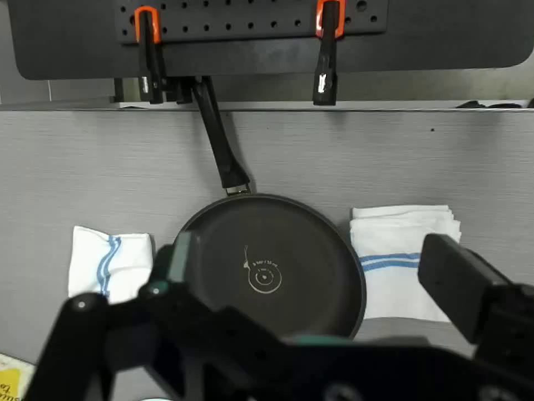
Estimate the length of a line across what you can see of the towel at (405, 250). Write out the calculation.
True size ~ 17.6 cm
Opposite edges: (405, 205), (405, 317)
Size in pixels = 317 - 205 = 112 px
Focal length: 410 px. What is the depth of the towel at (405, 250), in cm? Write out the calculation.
Distance from the camera = focal length * true size / size in pixels = 410 * 17.6 / 112 = 64.4 cm
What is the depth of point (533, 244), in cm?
58.8
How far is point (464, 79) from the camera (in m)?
1.381
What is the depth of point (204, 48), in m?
0.482
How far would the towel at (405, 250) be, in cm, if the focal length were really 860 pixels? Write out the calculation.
Distance from the camera = focal length * true size / size in pixels = 860 * 17.6 / 112 = 135.1 cm
